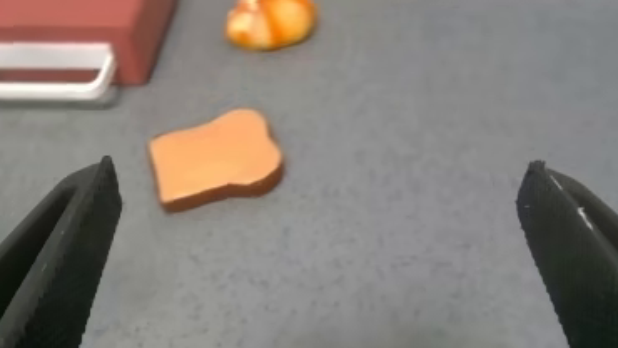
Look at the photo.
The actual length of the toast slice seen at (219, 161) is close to 0.117 m.
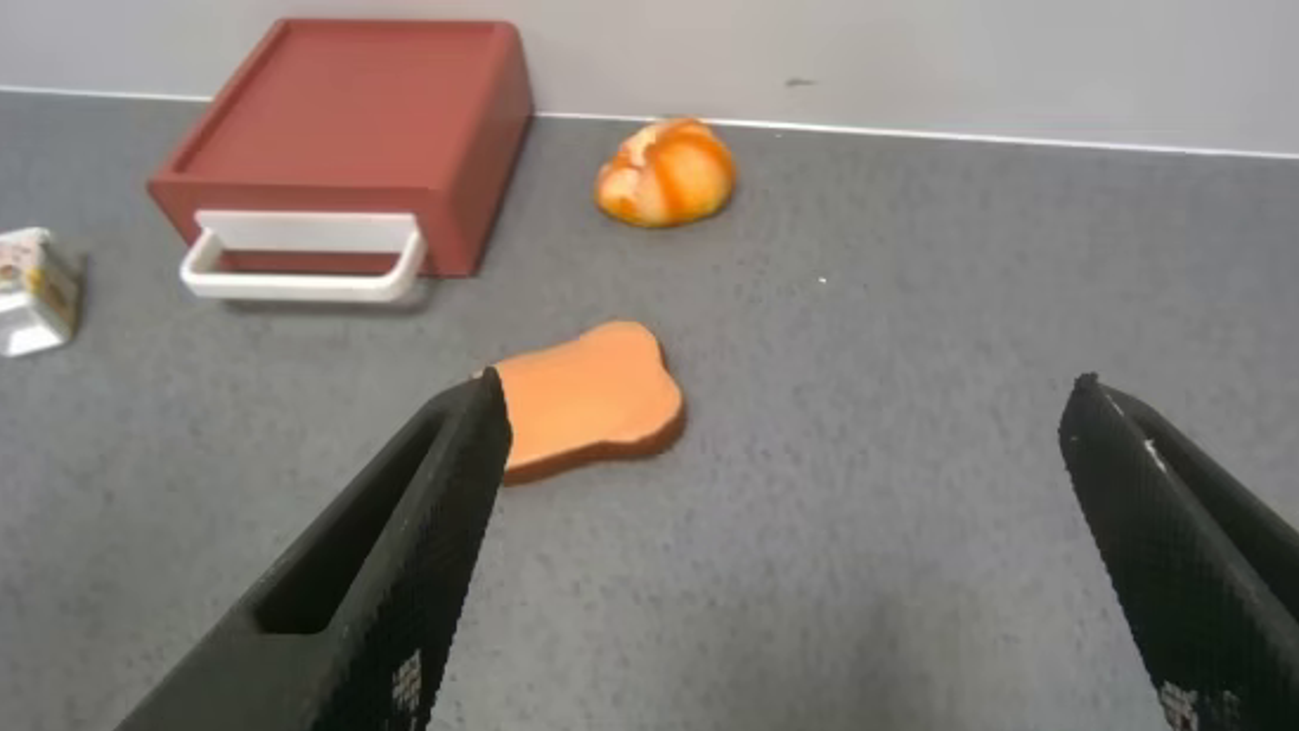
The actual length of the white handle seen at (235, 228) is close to 0.157 m.
